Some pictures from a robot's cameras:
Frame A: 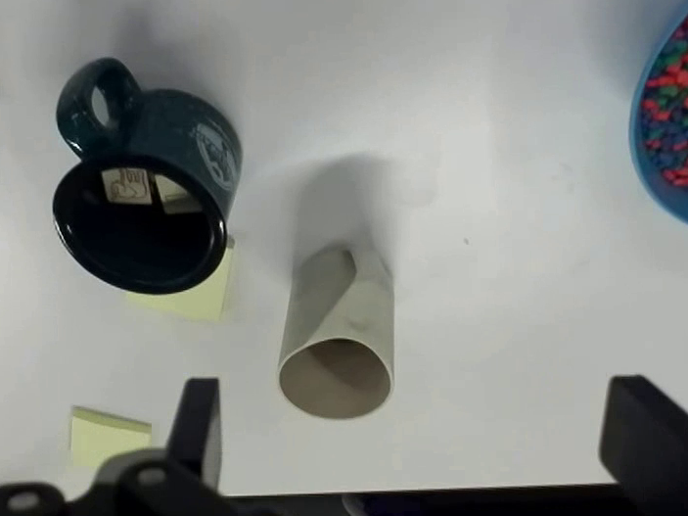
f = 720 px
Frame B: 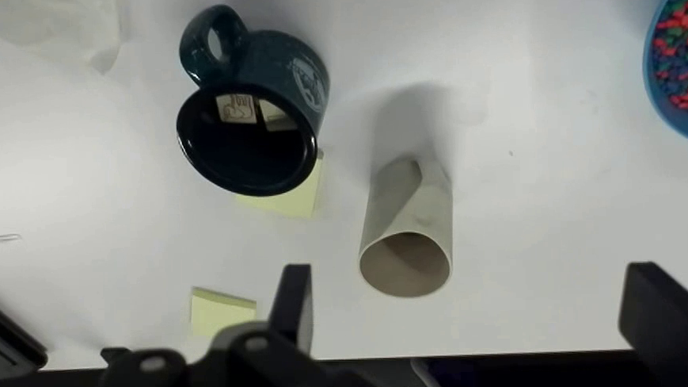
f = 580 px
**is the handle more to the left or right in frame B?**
left

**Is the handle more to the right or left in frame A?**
left

